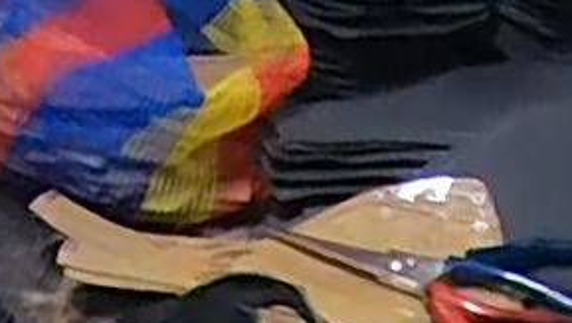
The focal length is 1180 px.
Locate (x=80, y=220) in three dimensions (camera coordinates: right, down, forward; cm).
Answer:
(-10.0, 2.9, 59.1)

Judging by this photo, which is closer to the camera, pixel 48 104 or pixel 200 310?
pixel 200 310

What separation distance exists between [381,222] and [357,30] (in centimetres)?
13.6

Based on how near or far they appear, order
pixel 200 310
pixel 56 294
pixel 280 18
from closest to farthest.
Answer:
pixel 200 310 → pixel 56 294 → pixel 280 18

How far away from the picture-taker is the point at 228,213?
2.002ft

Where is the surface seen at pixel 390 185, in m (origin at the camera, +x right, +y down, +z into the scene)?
(0.054, 0.012, 0.610)

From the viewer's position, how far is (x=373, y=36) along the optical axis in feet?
2.207

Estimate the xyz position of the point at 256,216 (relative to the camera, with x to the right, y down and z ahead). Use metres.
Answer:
(-0.015, 0.028, 0.612)

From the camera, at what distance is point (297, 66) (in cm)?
63.3

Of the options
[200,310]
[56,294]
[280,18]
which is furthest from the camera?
[280,18]

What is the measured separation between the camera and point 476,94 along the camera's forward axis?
25.75 inches

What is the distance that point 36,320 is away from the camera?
0.556 m

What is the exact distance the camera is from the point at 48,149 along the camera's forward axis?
61.9cm

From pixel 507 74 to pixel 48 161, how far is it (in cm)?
26.2

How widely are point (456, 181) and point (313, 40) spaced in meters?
0.130

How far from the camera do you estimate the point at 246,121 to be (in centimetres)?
59.2

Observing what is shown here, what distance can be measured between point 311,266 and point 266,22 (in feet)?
0.488

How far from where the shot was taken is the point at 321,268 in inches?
22.18

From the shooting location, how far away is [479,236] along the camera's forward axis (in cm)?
57.6

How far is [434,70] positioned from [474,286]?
0.175m

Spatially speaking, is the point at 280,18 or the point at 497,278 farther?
the point at 280,18

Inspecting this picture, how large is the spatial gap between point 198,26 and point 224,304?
19.3cm
